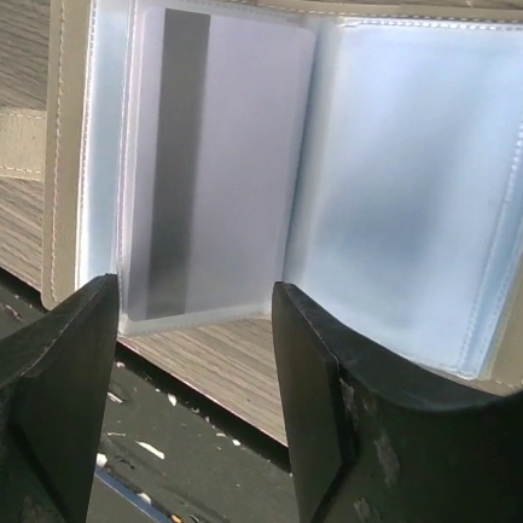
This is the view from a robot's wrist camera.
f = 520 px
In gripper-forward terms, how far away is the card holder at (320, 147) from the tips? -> 3.7 centimeters
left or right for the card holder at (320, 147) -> right
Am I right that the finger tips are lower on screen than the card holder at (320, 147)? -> yes
